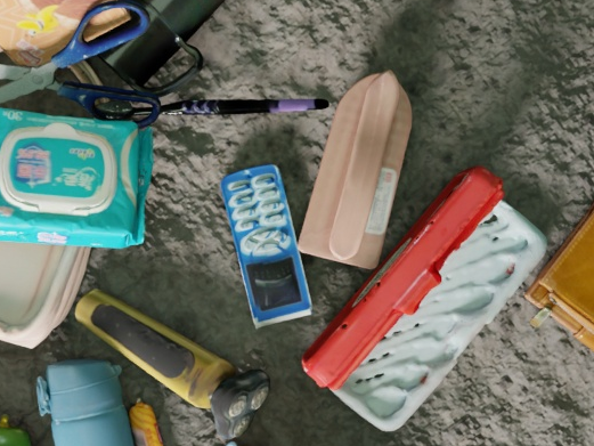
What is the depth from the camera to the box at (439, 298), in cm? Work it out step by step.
Edges: (502, 185), (330, 392)
Actual size across the view ≈ 20.5 cm
Size in the image = √((502 - 330)² + (392 - 185)²) = 269 px
Focal length ≈ 1050 px
Distance from the camera = focal length · actual size / size in the image = 1050 · 20.5 / 269 = 80.0 cm
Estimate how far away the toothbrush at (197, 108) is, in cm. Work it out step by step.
Edges: (94, 110), (326, 108)
Actual size across the view ≈ 18.0 cm
Size in the image = √((326 - 94)² + (110 - 108)²) = 232 px
Distance from the camera = focal length · actual size / size in the image = 1050 · 18.0 / 232 = 81.5 cm
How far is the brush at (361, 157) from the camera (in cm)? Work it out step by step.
Edges: (386, 70), (337, 262)
Actual size across the view ≈ 15.1 cm
Size in the image = √((386 - 337)² + (262 - 70)²) = 198 px
Distance from the camera = focal length · actual size / size in the image = 1050 · 15.1 / 198 = 80.1 cm
